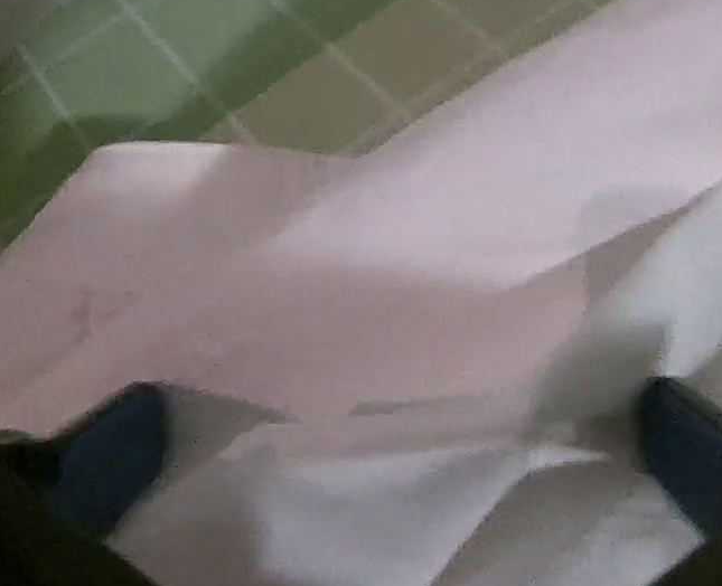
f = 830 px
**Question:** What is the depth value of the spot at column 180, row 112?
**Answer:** 22.4 cm

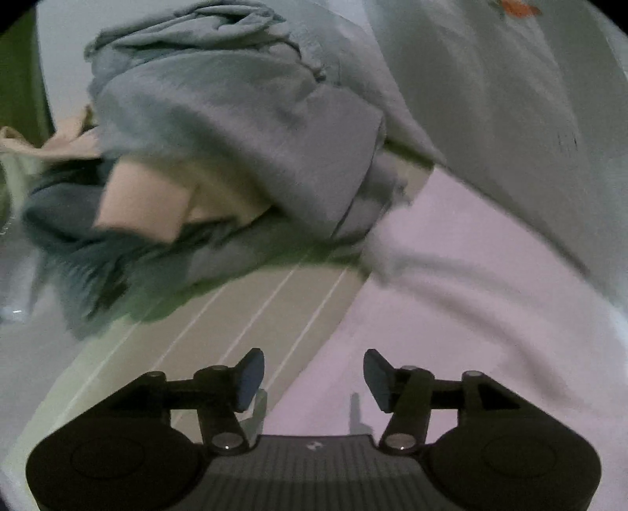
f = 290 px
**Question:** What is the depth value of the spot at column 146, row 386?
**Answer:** 7.9 cm

